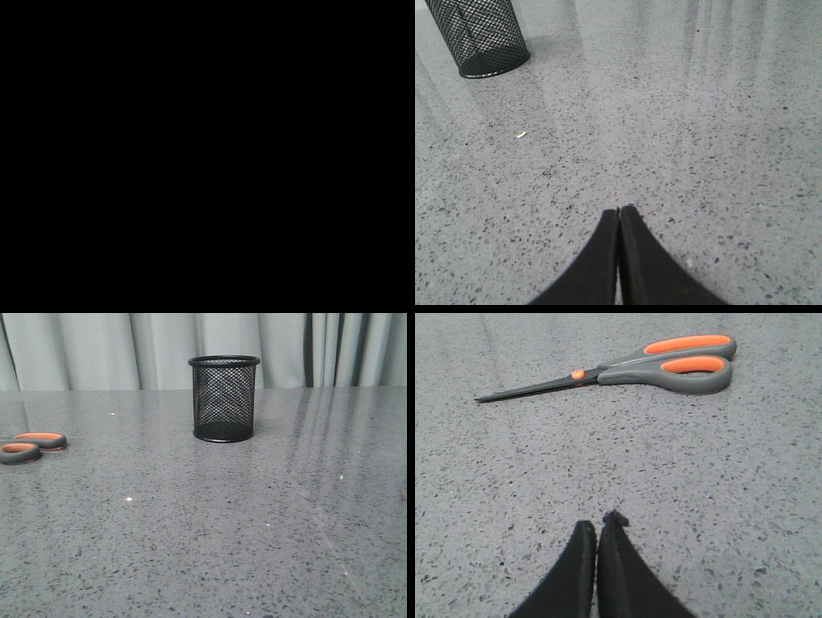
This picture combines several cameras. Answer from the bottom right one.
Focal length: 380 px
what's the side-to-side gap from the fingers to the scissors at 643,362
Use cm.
right 3.8

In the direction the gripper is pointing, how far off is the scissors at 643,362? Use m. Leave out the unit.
0.196

